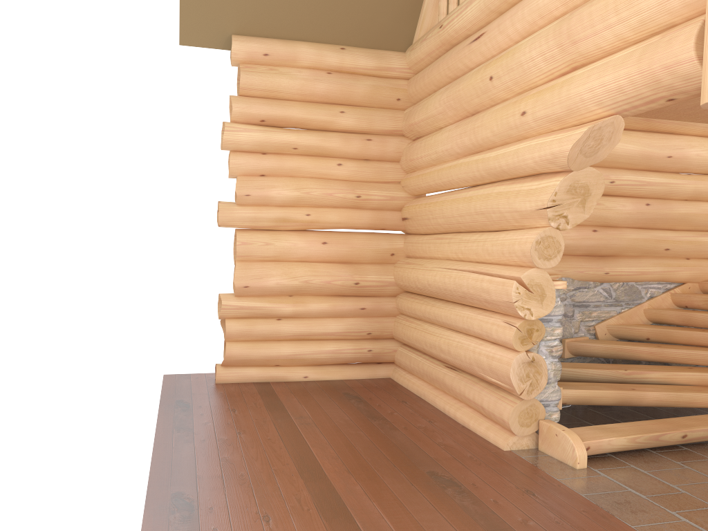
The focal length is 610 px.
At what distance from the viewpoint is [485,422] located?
5.90 m

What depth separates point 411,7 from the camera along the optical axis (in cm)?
785

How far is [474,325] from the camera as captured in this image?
6093 mm

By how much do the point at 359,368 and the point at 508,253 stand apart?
3336mm

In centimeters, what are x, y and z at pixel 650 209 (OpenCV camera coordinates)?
(345, -65, 714)

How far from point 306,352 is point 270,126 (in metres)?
2.97

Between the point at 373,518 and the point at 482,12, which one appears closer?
the point at 373,518

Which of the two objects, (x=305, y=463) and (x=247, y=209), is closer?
(x=305, y=463)

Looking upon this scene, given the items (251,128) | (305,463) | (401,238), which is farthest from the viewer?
(401,238)

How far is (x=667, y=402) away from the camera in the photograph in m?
5.94

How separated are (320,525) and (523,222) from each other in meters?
3.14

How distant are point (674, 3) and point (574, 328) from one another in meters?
4.11

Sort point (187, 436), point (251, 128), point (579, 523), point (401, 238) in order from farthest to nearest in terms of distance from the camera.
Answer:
point (401, 238)
point (251, 128)
point (187, 436)
point (579, 523)

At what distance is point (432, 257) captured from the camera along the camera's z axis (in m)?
7.49

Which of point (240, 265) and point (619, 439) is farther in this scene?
point (240, 265)

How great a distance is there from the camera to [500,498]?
4.39 meters

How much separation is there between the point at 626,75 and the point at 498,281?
7.01 ft

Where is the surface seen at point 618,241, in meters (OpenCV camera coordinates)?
(3.03, -0.27, 7.02)

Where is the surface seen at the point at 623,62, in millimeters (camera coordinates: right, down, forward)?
(1793, -1347, 4071)

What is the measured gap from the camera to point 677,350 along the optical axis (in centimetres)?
654

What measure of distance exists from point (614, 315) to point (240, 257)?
460 cm

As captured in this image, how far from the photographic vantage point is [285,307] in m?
7.92

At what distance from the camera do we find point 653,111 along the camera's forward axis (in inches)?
215
